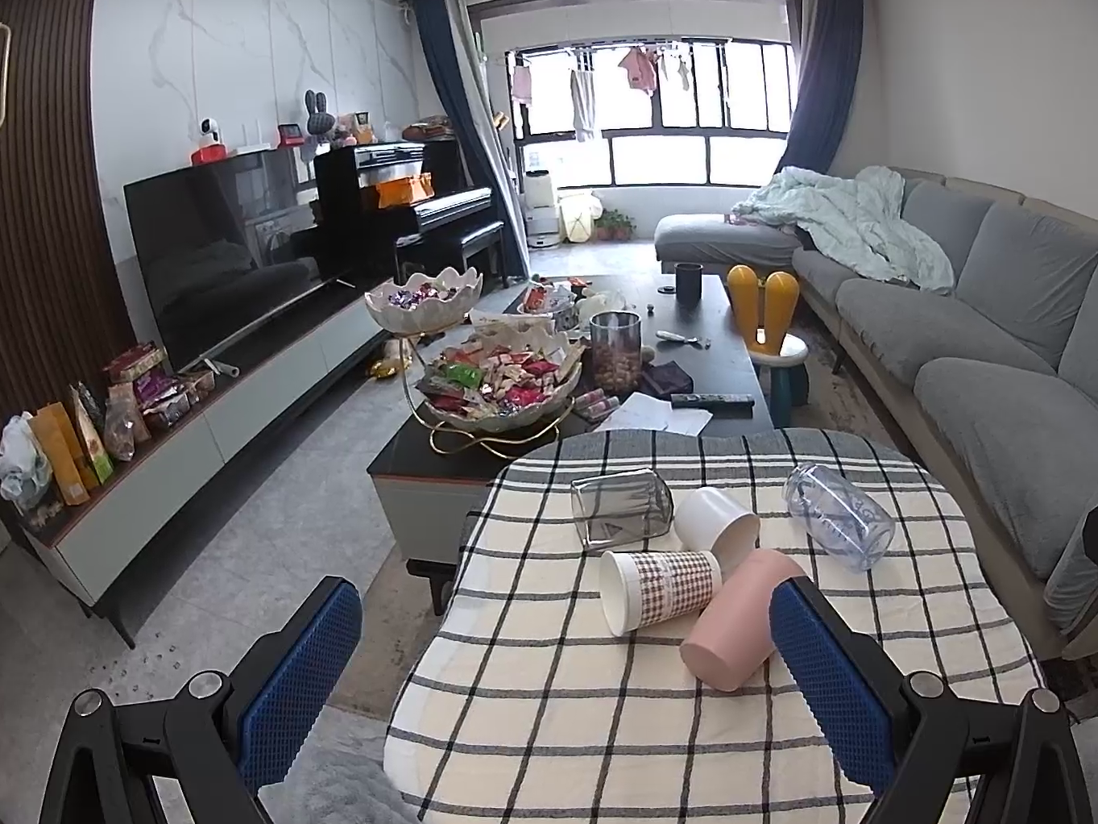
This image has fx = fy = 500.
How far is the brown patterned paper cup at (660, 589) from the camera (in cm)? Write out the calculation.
Real size ≈ 5.7 cm
Opposite edges: (660, 552), (660, 621)
Apparent size = 621 - 552 = 69 px
Distance = focal length · real size / apparent size = 500 · 5.7 / 69 = 41.3 cm
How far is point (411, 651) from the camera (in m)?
0.945
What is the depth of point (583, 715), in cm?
34.5
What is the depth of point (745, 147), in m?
3.925
